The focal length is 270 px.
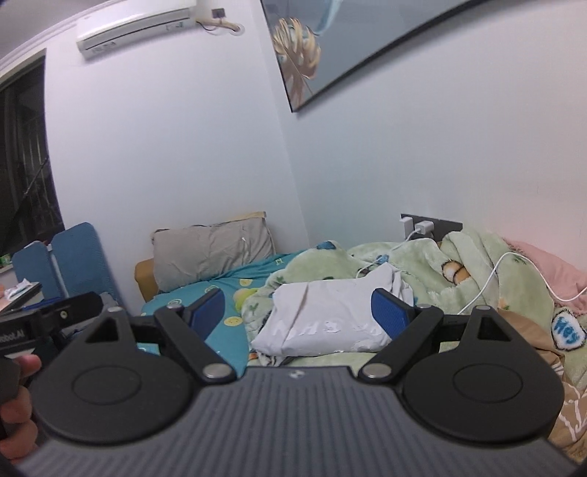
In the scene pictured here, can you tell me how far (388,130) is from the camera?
0.790 m

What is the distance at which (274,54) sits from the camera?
1.331 metres

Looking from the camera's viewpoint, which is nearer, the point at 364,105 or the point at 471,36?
the point at 471,36

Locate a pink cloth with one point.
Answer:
[550,268]

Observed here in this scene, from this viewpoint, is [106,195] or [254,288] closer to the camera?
[254,288]

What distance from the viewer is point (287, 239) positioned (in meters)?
1.721

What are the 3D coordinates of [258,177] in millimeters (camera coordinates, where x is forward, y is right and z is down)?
(1619, -240, -302)

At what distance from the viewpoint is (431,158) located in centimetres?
67.0

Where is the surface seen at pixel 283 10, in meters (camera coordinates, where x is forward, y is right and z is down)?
(1.003, -0.071, -1.042)

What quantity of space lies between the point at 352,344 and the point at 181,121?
1.516m

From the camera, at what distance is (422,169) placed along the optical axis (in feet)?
2.350

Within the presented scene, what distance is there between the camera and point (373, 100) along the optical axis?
0.796m

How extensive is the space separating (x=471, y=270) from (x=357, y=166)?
685 millimetres

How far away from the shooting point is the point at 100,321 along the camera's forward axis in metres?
0.070

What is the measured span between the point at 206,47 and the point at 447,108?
152.0 cm

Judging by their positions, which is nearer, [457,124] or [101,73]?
[457,124]

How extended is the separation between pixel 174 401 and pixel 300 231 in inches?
67.12

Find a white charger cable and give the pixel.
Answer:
(492,277)

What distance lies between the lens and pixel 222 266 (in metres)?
1.352
